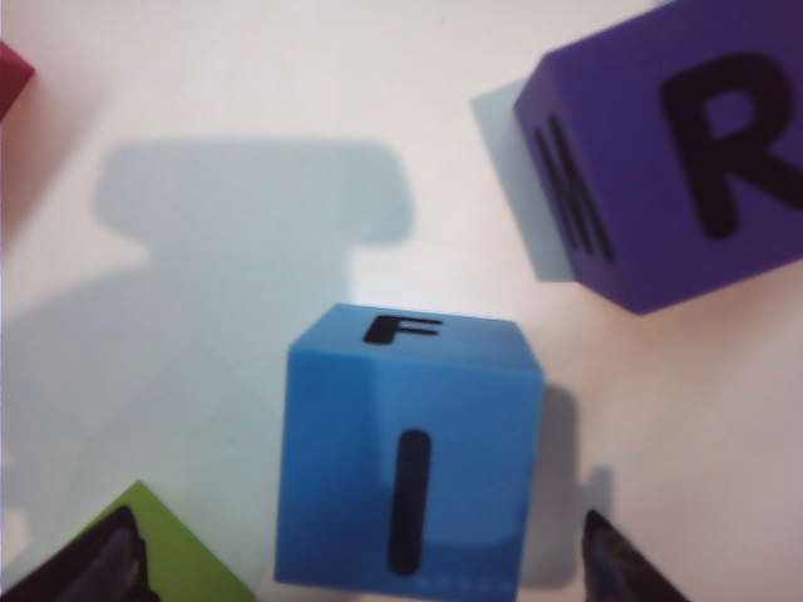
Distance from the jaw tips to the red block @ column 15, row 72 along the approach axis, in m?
The red block @ column 15, row 72 is 0.093 metres ahead.
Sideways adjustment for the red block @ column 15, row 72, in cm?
I'd say 9.5 centimetres to the left.
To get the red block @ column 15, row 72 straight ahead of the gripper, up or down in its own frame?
Move up.
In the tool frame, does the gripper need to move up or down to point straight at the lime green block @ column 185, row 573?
You'd move down.
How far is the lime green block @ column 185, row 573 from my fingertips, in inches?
Around 3.7 inches, I'd say.
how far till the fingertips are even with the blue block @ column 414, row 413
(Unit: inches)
Roughly 0.8 inches.
